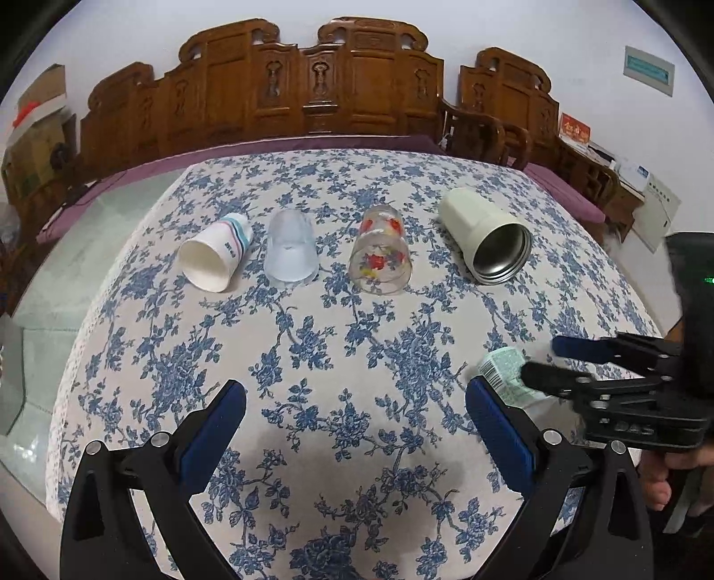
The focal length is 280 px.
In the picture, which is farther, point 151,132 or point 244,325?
point 151,132

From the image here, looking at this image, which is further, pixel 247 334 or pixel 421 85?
pixel 421 85

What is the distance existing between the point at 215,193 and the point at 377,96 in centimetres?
102.8

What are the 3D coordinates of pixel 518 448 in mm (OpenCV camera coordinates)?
(51, 45, 66)

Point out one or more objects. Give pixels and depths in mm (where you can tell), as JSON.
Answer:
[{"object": "white paper cup", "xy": [217, 254], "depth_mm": 254}, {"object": "clear plastic cup", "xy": [290, 254]}, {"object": "flower-printed glass", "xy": [381, 257]}, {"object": "green cup", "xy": [504, 373], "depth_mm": 189}, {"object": "cream steel-lined tumbler", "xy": [486, 234], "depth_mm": 269}]

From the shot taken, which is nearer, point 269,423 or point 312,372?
point 269,423

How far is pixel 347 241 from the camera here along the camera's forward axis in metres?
0.360

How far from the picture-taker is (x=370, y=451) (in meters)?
0.191

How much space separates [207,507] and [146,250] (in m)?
0.375

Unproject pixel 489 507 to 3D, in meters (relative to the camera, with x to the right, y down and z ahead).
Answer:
(0.107, 0.164, 0.156)

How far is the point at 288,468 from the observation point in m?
0.177

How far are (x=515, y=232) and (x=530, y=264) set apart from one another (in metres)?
0.098

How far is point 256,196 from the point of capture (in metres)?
0.438

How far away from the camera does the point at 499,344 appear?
26.4 centimetres

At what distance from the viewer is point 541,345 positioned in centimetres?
26.4

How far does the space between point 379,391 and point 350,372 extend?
32mm

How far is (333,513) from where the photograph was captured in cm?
15.6

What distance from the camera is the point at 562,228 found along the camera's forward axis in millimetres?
468
